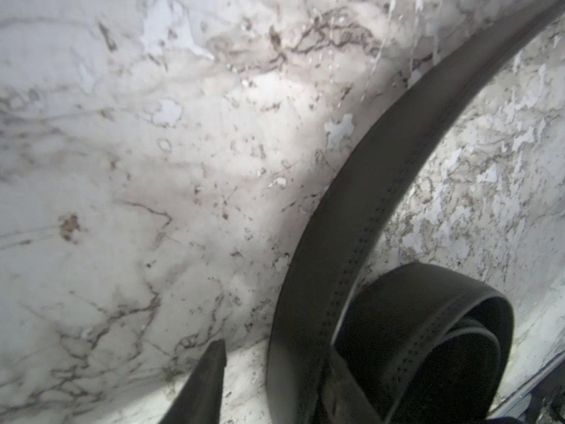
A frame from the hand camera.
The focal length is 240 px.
The actual distance between the spot at (x=498, y=180) and the spot at (x=387, y=241) is close to 4 in.
In camera coordinates, the spot at (x=249, y=290) has a depth of 4 in.
The picture puts the spot at (x=398, y=71) at a depth of 4 in.
Comparing the spot at (x=498, y=180) and the spot at (x=192, y=341), the smaller distance from the camera belongs to the spot at (x=192, y=341).
Depth-wise, of the spot at (x=145, y=319) and the spot at (x=387, y=241), the nearer is the spot at (x=145, y=319).
Measured in 3D, the distance from the spot at (x=192, y=341) to the spot at (x=87, y=76) is 4 in.
From the spot at (x=145, y=319) to the spot at (x=398, y=71) it is 6 in.
